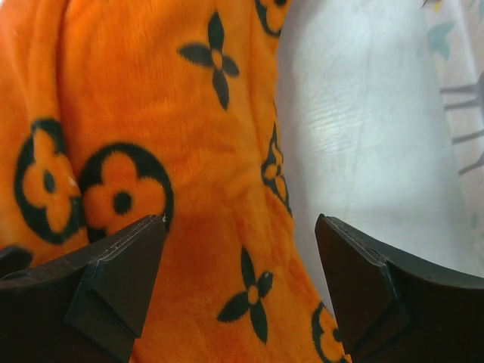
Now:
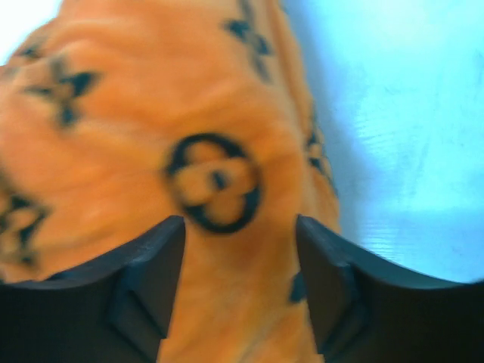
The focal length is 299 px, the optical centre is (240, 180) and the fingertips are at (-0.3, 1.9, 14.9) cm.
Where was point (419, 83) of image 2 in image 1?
[351, 68]
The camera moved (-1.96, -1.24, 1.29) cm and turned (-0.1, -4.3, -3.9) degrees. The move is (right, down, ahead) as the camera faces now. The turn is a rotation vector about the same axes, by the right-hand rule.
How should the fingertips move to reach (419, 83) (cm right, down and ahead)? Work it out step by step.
Same point in image 1: (351, 68)
Lens distortion: small
With the camera's turn undone = (351, 68) rotated by (0.1, 4.3, 3.9) degrees = (385, 73)
Parallax in x = 385 - 419 = -34 px
Pixels from centre = 385 - 240 = 145 px
Depth = (focal length * move right - pixels from centre * move ahead) / parallax = (299 * (-1.96) - 145 * 1.29) / (-34) = (-586.04 - 187.05) / (-34) = -773.09 / (-34) = 22.7 cm
Right of the camera ~ 13.8 cm
Down from the camera ~ -7.5 cm
Offset = (right, down, depth) - fingertips = (13.8, -7.5, 22.7) - (-0.3, 1.9, 14.9) = (14.1, -9.4, 7.8) cm
Between the fingers? no
